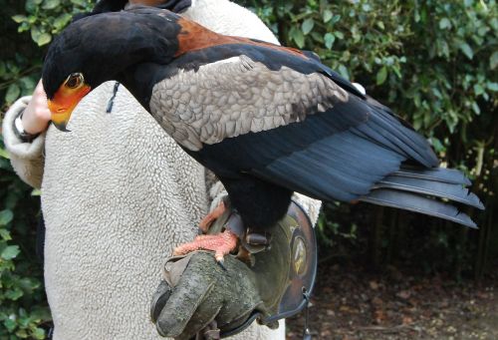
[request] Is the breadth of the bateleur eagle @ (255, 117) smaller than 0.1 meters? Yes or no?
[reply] no
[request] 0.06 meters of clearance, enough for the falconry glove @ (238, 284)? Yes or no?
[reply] no
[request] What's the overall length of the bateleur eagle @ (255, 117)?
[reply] Along its longest axis, the bateleur eagle @ (255, 117) measures 0.60 meters.
